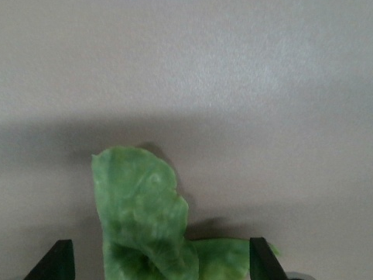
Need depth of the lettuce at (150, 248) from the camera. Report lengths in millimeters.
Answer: Around 167 mm.
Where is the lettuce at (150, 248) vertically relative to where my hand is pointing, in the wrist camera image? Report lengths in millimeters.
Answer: I'd say 5 mm down.
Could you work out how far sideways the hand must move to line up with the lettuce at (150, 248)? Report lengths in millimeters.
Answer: My estimate is 7 mm left.
